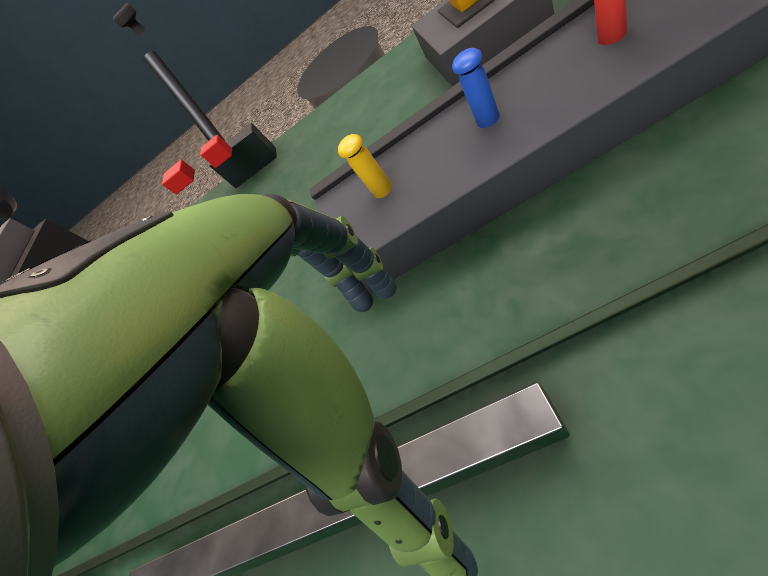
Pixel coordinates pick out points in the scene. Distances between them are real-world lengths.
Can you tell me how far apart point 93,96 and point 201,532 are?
15.825 ft

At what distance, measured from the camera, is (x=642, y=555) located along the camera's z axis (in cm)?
20.5

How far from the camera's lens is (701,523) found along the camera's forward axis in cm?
20.0

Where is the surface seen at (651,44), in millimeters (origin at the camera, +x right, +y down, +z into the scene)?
(215, -196, 303)

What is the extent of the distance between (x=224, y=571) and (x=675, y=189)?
458mm

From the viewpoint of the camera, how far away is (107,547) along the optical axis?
1.366 ft

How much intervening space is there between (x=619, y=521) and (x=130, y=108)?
500.4 cm

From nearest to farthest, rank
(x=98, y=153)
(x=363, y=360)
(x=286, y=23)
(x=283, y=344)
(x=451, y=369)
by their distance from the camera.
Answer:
(x=283, y=344), (x=451, y=369), (x=363, y=360), (x=286, y=23), (x=98, y=153)

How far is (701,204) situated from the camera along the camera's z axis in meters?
0.275

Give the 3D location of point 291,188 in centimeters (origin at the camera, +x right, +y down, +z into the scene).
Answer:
(-14.4, -15.5, 58.8)

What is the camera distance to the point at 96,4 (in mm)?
3258

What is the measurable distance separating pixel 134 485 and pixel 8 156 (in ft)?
18.598

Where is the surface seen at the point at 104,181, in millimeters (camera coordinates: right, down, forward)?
(-3237, -1233, 4370)

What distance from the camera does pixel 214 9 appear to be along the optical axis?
11.412 ft

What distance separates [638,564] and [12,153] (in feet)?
18.653

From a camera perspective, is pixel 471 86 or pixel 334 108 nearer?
pixel 471 86

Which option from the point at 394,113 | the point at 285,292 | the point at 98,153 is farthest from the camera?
the point at 98,153

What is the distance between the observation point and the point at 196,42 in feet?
11.897

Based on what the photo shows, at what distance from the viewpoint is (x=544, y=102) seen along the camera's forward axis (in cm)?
33.2

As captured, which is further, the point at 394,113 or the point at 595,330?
the point at 394,113

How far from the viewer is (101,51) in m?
3.499

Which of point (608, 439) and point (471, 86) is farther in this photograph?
point (471, 86)
